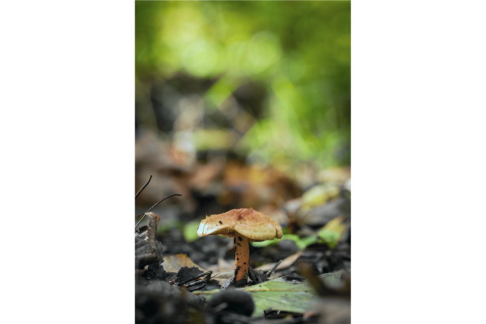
**Are the camera and the green leaf at (283,295) less than 70 centimeters apart? Return a boolean.**
True

**For this image, determine the depth of the mushroom cap at (241,225). Roughly is fine.**
36 centimeters.

**Distance from camera to the twig at (154,206): does it exceed 20 centimeters? Return a boolean.**
True

**Is the separation between the mushroom stem and the camera under 20 centimeters? Return a boolean.**
False

**what's the real distance the mushroom stem at (241,256) to the mushroom cap at (241,225)
Roughly is fine.**
3 centimeters.

**Compute the norm of the vector from the green leaf at (283,295) to the twig at (154,206). Roughly is fine.**
9 centimeters.

**Quick one: depth of the point at (140,253)? Roughly is fine.**
36 centimeters.

**what is distance of the point at (229,220) to the camera
Roughly is fine.**
37 centimeters.

